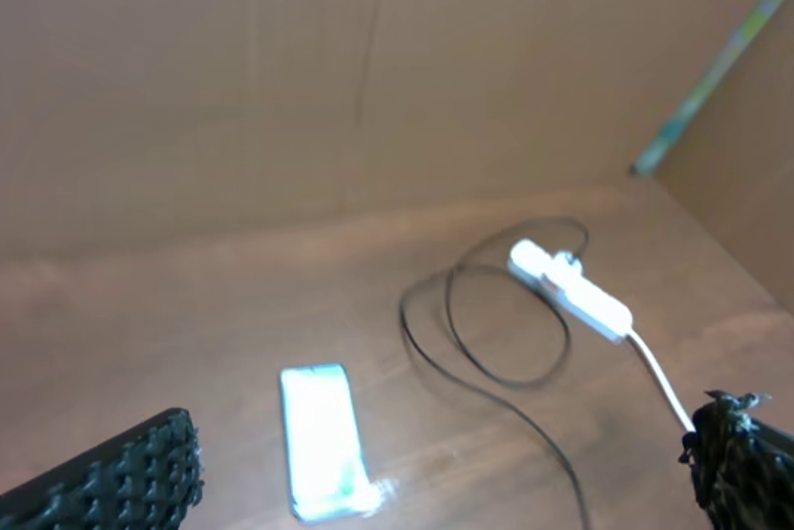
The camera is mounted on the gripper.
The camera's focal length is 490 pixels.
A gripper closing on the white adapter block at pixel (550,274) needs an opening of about 5.7 centimeters.
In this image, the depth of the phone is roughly 49.0 centimeters.
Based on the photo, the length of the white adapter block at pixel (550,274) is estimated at 21.2 centimeters.
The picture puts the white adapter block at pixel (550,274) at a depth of 71.8 centimeters.
